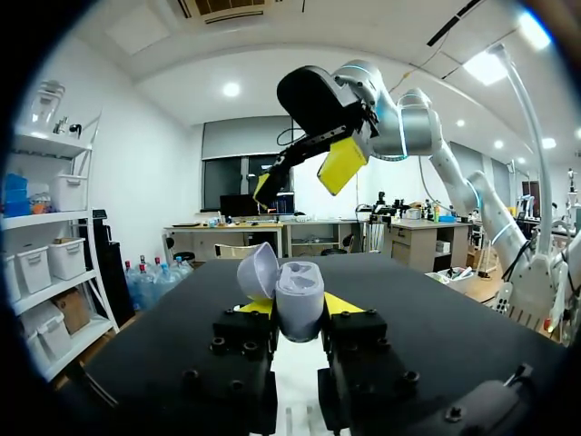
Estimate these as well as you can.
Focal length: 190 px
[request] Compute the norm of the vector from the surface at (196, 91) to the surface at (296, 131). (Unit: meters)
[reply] 1.70 m
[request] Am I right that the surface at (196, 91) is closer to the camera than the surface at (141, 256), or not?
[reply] no
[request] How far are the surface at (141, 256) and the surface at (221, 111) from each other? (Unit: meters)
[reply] 2.35 m
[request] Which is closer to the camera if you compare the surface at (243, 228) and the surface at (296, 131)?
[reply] the surface at (243, 228)
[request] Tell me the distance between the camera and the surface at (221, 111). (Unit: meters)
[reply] 2.44 m
